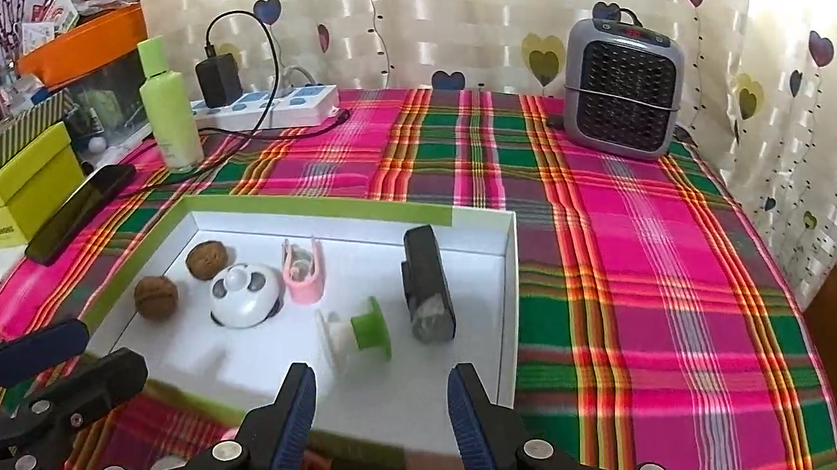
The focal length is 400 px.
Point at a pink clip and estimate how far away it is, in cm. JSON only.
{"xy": [300, 268], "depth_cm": 23.2}
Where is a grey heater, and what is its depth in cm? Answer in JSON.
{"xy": [625, 71], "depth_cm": 26.9}
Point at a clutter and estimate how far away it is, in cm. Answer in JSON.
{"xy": [156, 297], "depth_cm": 22.0}
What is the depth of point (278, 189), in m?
0.33
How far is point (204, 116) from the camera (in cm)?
44.7
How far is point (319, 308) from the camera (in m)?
0.23
